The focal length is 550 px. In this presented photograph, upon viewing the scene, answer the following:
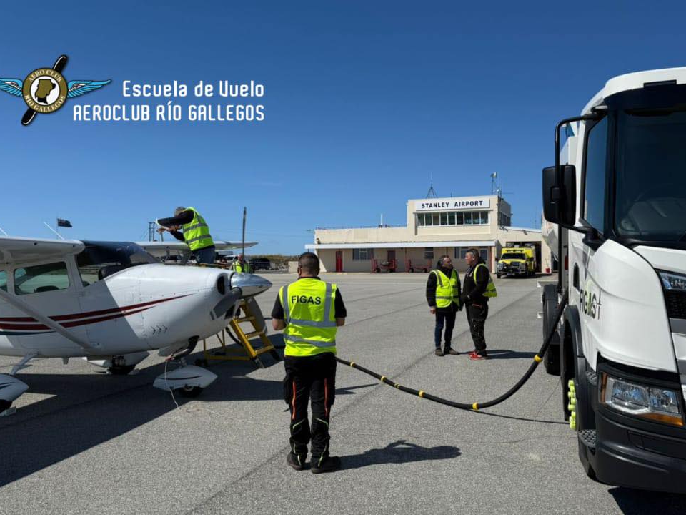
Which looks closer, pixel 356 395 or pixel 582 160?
pixel 582 160

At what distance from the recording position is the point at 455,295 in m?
9.43

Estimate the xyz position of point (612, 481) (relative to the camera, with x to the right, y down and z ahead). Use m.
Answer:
(1.44, 1.19, 2.97)

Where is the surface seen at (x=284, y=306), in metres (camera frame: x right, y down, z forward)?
(-0.49, 0.41, 4.56)

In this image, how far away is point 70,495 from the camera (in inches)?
153

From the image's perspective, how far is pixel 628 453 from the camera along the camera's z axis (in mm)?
2918

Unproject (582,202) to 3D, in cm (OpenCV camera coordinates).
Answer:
(180, -42, 418)

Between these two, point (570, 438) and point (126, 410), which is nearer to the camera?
point (570, 438)

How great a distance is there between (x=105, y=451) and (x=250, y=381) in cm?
298

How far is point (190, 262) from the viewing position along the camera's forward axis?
9.62 meters

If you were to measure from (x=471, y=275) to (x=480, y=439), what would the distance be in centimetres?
469

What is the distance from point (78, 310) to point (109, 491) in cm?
333

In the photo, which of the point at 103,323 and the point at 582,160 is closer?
the point at 582,160

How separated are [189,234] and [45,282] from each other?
2392 mm

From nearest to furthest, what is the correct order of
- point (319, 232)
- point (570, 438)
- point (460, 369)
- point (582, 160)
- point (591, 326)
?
1. point (591, 326)
2. point (582, 160)
3. point (570, 438)
4. point (460, 369)
5. point (319, 232)

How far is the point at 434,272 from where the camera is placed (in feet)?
31.2

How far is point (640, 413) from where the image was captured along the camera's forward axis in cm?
290

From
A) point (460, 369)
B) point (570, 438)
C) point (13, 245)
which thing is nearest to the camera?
point (570, 438)

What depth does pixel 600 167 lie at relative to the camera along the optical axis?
370cm

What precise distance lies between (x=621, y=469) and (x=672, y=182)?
177cm

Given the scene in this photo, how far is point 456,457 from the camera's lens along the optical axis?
15.2 ft

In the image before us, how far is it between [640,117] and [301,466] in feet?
11.4

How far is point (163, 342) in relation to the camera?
6.51 meters
